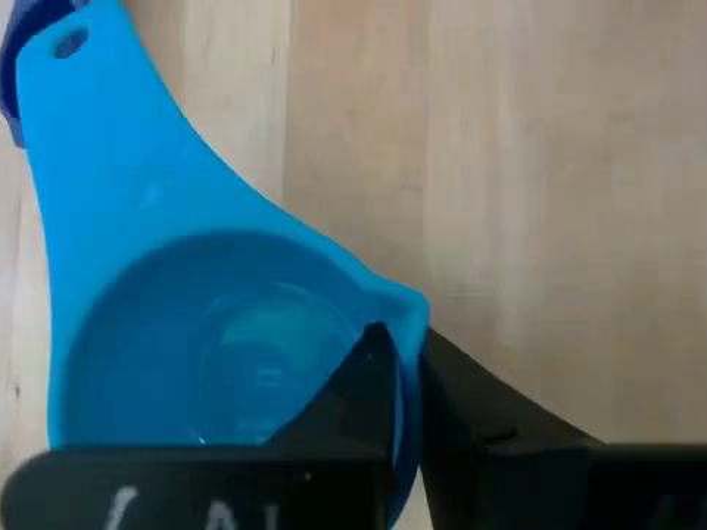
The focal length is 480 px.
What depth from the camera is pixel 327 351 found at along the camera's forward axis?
124mm

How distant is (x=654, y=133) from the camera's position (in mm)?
109

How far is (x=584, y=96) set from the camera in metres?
0.12

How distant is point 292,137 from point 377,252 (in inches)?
1.91

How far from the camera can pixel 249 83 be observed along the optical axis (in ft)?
0.54

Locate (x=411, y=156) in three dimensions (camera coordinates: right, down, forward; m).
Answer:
(0.016, -0.030, 0.135)

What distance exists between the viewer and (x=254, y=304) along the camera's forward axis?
130 mm

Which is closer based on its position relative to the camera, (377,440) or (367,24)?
(377,440)

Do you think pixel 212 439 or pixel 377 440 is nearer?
pixel 377 440

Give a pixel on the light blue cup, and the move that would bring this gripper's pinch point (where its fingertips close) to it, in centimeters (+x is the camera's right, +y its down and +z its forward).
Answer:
(176,339), offset (-5.9, 0.0, 2.1)

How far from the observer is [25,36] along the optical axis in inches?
7.38

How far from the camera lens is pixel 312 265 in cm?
11.8

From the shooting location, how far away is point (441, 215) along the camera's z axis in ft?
0.43

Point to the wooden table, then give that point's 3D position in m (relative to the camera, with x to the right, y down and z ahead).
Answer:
[588,192], at (0.056, -0.018, 0.114)

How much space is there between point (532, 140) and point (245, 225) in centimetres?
7.6

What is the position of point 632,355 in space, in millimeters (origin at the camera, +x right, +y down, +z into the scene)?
(63, 21, 107)

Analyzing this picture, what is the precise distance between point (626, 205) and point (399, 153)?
6.0 centimetres

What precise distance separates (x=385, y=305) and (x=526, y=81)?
2.72 inches

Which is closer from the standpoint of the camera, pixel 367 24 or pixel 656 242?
pixel 656 242
